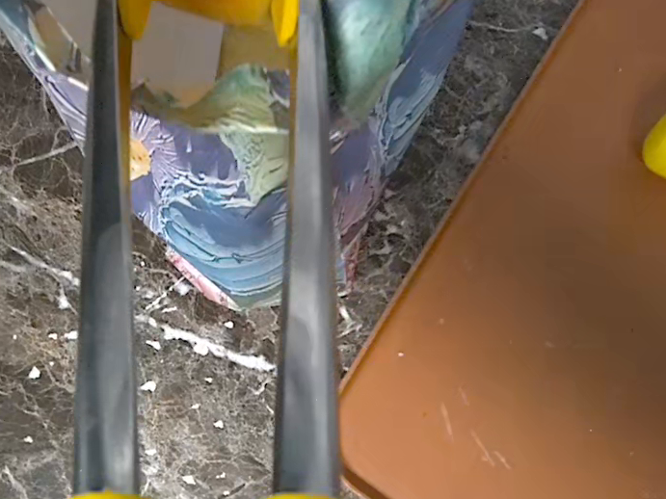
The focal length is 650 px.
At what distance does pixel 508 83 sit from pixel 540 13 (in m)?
0.04

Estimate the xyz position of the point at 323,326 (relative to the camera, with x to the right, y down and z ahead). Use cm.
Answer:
(-0.2, 0.9, 8.2)

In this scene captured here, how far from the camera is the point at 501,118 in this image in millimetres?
413

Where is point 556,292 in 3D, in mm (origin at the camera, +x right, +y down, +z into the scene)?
(115, 25, 385)

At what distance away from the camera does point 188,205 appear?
200 mm

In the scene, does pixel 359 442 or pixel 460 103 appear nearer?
pixel 359 442

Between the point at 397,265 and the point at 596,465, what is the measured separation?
0.14 metres

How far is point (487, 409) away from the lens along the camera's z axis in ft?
1.20

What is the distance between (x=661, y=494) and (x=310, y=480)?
1.136ft

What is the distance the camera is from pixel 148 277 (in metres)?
0.37

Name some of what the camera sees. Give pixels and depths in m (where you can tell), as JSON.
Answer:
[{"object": "brown tray", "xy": [632, 462], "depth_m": 0.365}, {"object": "paper bag", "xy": [386, 12]}]

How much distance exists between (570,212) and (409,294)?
3.78 inches

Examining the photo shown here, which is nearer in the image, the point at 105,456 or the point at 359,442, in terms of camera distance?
the point at 105,456

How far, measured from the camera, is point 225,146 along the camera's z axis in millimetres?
169

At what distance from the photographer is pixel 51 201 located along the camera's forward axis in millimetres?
375

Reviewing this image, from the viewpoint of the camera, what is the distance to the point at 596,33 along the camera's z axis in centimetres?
42.6

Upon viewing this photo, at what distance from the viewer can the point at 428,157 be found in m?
0.40
